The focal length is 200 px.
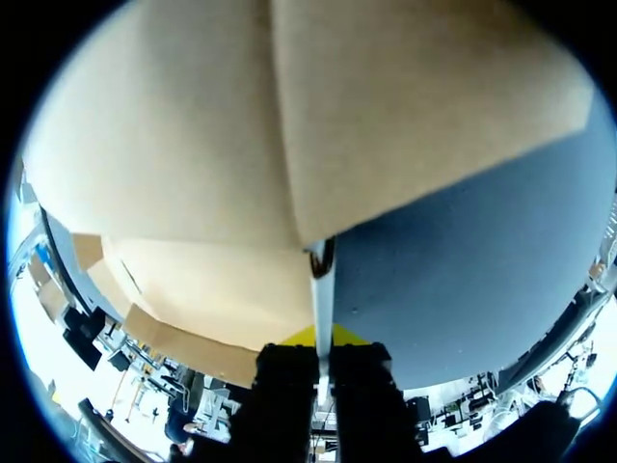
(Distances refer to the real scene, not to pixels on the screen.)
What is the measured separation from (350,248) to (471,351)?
0.204 metres

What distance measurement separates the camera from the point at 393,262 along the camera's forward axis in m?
0.098

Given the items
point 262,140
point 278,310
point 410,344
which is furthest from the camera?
point 410,344

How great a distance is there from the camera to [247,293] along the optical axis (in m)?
0.113

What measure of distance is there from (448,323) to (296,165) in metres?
0.150

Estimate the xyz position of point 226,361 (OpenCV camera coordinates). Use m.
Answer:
(-0.088, 0.105, 0.149)

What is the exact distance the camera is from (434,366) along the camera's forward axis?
0.558ft

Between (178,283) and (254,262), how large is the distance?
7.3 centimetres

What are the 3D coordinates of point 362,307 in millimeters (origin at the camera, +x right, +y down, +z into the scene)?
(24, 37, 117)

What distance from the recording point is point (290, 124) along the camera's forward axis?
0.064 meters

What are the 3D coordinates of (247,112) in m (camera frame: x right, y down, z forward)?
(-0.028, -0.051, 0.061)

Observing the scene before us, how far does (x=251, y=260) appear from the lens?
9.9cm

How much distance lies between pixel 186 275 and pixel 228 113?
10.2 cm

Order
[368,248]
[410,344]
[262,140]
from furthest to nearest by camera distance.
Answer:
[410,344], [368,248], [262,140]

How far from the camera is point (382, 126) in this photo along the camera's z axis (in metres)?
0.062

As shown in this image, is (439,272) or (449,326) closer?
(439,272)

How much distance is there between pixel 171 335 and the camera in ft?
0.520

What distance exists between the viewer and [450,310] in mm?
117

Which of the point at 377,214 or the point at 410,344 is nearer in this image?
the point at 377,214

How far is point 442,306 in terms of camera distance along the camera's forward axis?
0.115 metres

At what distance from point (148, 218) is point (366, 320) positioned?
154mm

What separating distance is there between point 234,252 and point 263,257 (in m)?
0.016

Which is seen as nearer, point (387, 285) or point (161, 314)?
point (387, 285)
